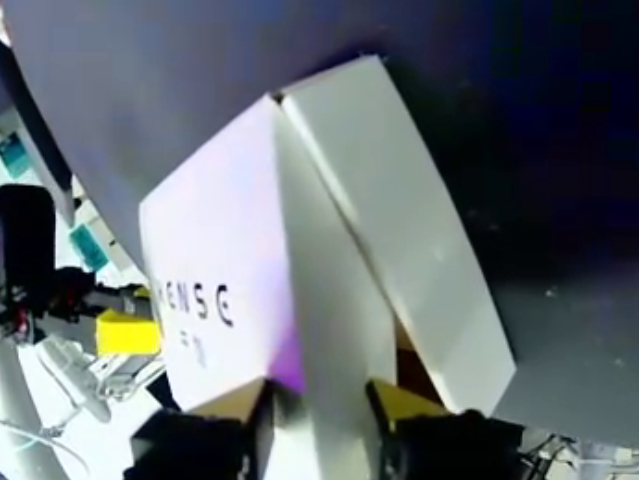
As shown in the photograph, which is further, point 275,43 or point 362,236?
point 275,43

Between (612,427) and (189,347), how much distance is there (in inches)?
8.33

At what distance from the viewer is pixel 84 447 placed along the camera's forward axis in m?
2.30

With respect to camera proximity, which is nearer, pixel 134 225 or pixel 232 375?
pixel 232 375

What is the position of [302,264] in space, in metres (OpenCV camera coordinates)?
(-0.004, 0.006, 0.100)

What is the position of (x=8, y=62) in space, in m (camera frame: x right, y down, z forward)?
(-1.070, -0.605, 0.906)

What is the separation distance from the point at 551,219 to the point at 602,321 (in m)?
0.04

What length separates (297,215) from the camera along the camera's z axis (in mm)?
100

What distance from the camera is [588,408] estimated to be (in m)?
0.13

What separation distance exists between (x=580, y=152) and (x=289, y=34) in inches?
4.02

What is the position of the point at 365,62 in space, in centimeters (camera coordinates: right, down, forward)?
(1.4, -5.1, 10.3)

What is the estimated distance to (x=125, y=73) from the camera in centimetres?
23.2

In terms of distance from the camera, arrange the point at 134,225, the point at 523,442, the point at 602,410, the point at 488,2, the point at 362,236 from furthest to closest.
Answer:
the point at 523,442 → the point at 134,225 → the point at 602,410 → the point at 362,236 → the point at 488,2

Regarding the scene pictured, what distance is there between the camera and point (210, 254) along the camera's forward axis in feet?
0.46

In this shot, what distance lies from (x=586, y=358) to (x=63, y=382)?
169.7 centimetres

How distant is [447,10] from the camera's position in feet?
0.28

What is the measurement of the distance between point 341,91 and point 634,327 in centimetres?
12.2

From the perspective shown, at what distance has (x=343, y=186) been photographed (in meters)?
0.10

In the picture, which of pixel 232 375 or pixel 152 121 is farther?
pixel 152 121

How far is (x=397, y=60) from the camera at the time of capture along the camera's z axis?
105 mm

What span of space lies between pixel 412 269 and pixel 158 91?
19.3 centimetres

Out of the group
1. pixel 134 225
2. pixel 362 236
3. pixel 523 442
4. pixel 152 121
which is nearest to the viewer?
pixel 362 236

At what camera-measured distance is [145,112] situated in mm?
246
